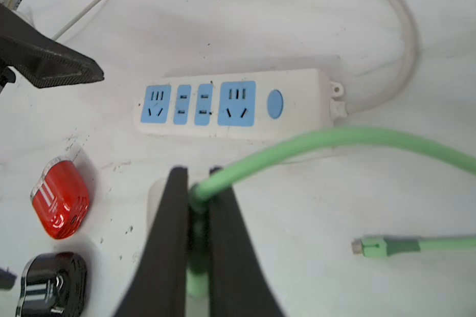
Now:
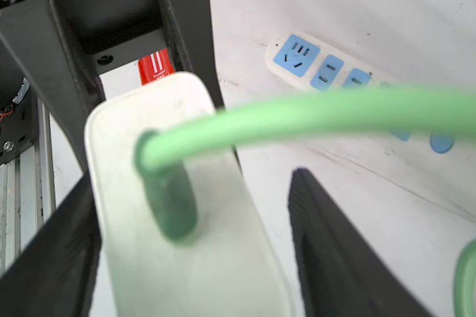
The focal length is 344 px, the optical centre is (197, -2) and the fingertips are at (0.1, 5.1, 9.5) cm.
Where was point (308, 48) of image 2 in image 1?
[162, 91]
